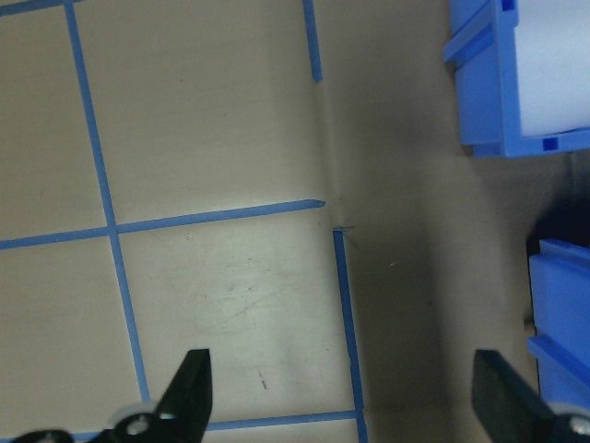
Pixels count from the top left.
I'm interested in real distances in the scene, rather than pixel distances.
- For the log: distance between the point at (226, 123) and the point at (415, 377)?
- 0.336 m.
- For the log: distance between the point at (319, 143) and the point at (54, 372)?
- 0.399 m.
- For the log: distance between the point at (536, 341) and the point at (88, 16)?
- 0.554 m.
- What's the camera's distance to the point at (415, 377)?
- 0.461 m.
- Range to the point at (536, 341)?
- 0.418 m.
- distance camera the point at (319, 143)
- 0.434 m.
